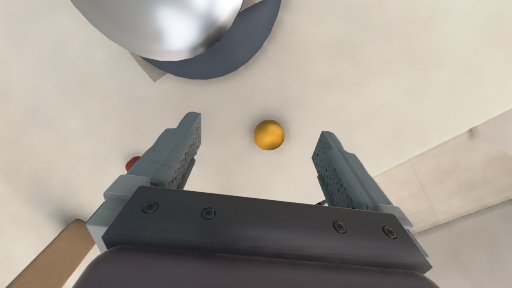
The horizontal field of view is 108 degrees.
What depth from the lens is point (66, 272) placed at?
268 mm

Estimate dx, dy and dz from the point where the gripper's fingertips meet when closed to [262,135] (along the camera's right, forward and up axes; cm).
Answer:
(0.4, 6.2, 0.4)

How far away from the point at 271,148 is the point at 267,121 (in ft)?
0.107

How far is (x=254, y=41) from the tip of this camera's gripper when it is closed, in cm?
8.6

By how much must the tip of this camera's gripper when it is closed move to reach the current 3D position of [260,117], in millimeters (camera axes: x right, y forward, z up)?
(2, 66, 25)

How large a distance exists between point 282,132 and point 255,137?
32 mm

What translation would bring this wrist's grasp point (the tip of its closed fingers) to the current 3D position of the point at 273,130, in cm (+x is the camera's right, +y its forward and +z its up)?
(1.6, 5.9, 0.9)

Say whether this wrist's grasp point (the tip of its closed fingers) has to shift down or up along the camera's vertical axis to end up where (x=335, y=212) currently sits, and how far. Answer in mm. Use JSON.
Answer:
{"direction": "down", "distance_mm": 30}

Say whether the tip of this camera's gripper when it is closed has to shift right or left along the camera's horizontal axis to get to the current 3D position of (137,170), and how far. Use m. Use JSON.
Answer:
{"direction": "left", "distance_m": 0.055}

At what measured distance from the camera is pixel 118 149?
0.244 m

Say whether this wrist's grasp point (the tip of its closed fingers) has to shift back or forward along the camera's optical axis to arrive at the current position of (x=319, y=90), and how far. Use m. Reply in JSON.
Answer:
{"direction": "forward", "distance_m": 0.049}

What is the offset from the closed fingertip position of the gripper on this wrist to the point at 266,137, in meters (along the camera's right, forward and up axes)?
(0.009, 0.063, 0.002)

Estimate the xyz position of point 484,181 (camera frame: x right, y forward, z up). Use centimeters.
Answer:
(145.9, 120.0, -23.9)

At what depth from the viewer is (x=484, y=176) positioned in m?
1.180

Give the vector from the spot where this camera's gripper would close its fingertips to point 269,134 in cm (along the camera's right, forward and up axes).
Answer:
(1.2, 6.1, 0.5)

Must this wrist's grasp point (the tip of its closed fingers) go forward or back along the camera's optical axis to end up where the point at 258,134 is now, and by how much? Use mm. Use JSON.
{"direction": "forward", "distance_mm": 62}

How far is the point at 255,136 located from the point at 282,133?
31 millimetres

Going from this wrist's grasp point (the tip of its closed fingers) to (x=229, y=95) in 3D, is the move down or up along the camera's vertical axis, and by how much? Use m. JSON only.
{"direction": "up", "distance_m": 0.047}

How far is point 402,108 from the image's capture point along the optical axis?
212 mm

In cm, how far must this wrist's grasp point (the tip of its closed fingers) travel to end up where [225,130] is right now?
8.6
